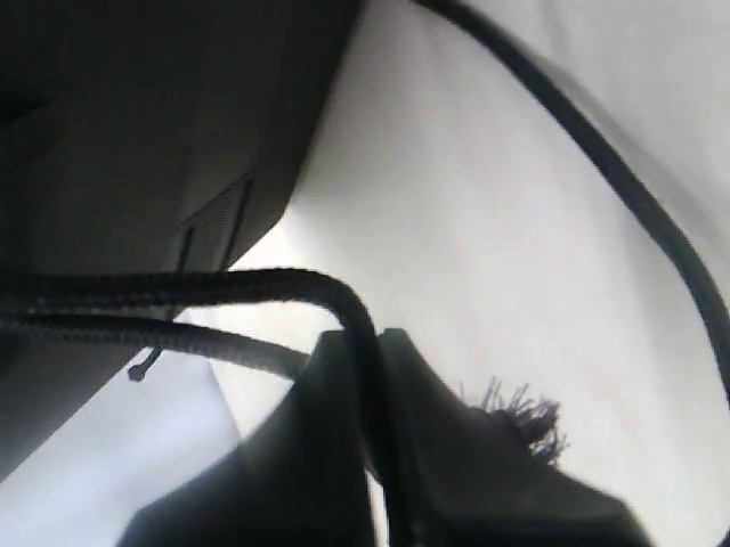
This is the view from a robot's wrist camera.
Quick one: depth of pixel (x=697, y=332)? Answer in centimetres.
18.6
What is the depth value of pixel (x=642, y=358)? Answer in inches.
8.0
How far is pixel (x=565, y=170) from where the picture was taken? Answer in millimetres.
196
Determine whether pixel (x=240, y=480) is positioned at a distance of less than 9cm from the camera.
Yes
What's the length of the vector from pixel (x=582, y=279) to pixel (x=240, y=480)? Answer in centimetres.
17.4
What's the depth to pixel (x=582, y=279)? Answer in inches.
8.2
